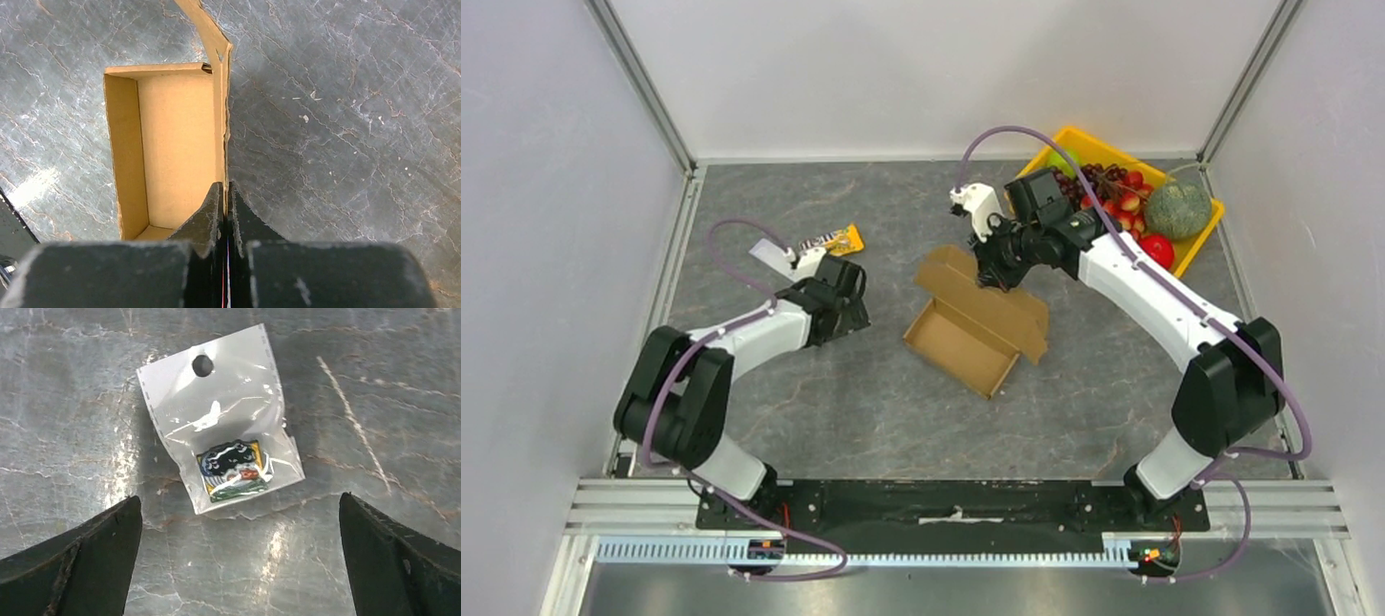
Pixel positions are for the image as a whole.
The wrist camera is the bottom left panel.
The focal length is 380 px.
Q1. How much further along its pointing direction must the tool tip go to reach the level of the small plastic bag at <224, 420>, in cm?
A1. 2

